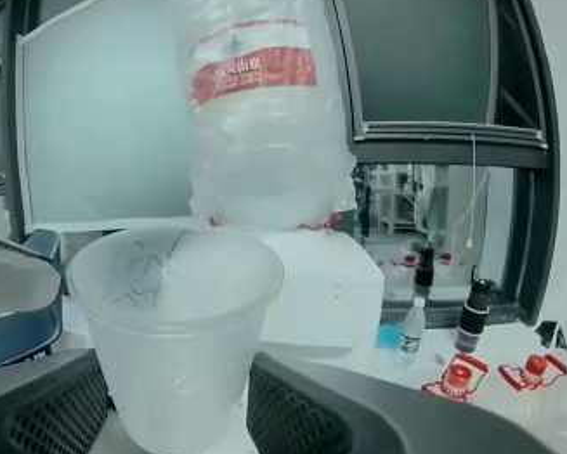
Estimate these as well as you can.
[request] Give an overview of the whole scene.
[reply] A gripper with dark, textured fingers is around a translucent plastic bucket-like container. Behind it, a large plastic-wrapped water jug stands on a white surface, in front of a pale panel and a dark-framed window. To the right are smaller bottles and red caps with handles on a white tabletop.
[request] The surface at 45,338 from the point at 325,286, distance? Tell me briefly.
[reply] Just about 38.5 in.
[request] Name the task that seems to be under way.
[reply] Gripping or moving a translucent plastic container
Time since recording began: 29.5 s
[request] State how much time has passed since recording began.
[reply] 29.5 seconds
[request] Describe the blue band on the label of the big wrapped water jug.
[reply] The band on the jug's label is red, not blue, and has white writing on it.
[request] Tell me if the surface at 44,267 is farther away than the point at 325,286.
[reply] no
[request] Depth of the surface at 45,338 from the viewer? Tell me briefly.
[reply] The depth is 24.8 in.
